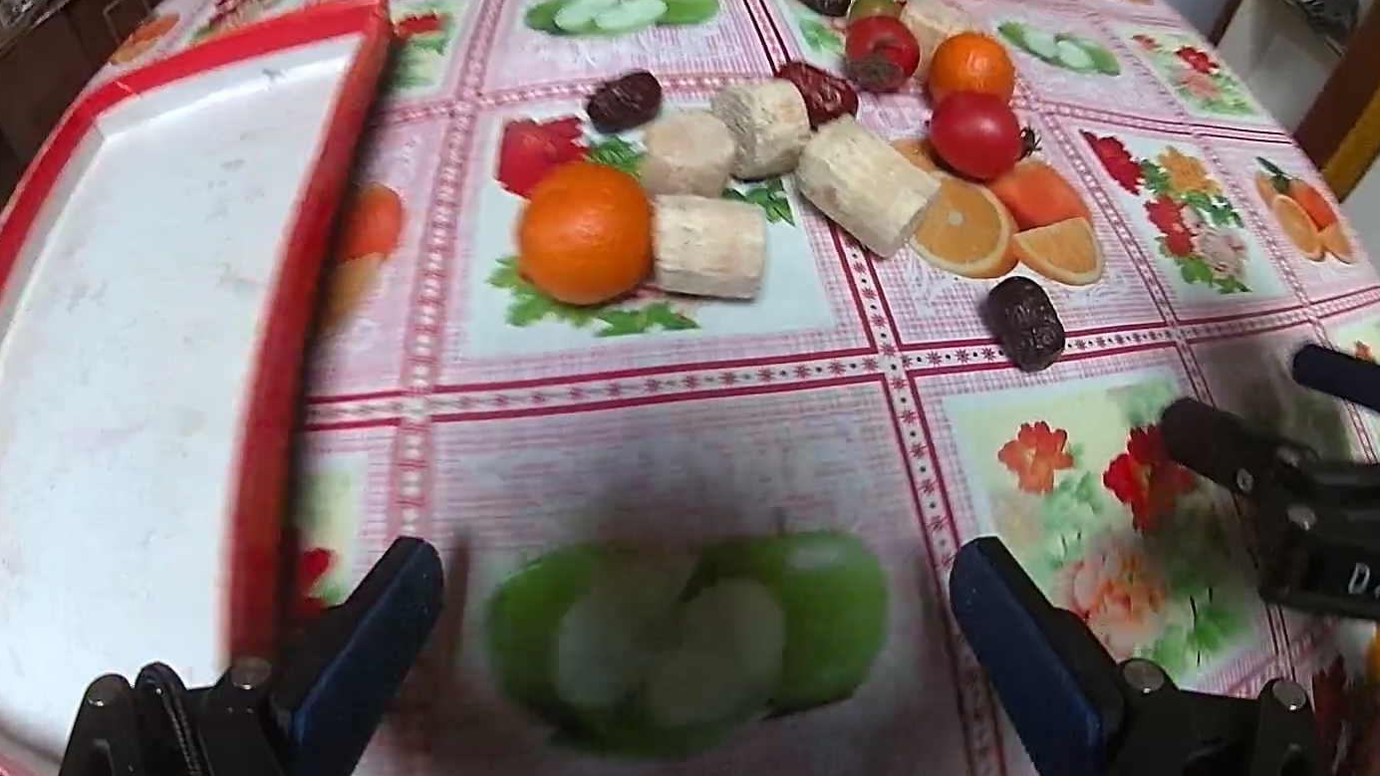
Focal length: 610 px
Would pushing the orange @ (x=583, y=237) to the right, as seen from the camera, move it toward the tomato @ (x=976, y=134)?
yes

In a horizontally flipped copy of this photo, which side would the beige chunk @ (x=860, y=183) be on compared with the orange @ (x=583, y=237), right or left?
left

